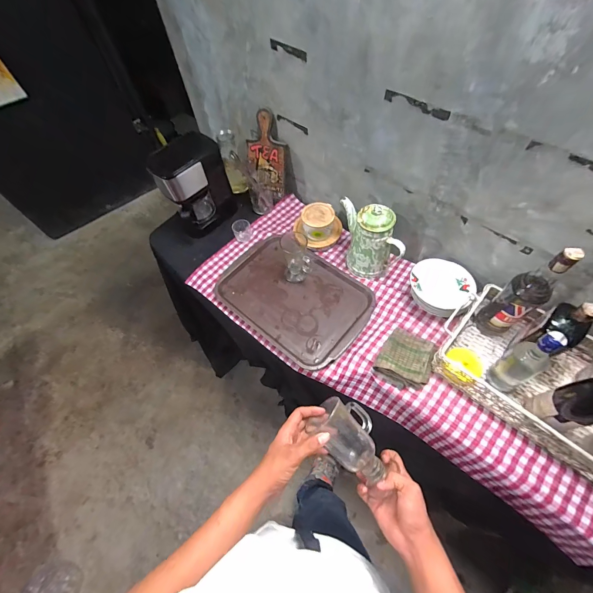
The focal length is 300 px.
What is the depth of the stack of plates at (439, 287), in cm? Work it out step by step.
Endpoints: (410, 287), (477, 287)
Real span ≈ 17.6 cm
Span in the image = 477 - 410 = 67 px
Depth = focal length × real span / span in the image = 300 × 17.6 / 67 = 78.8 cm
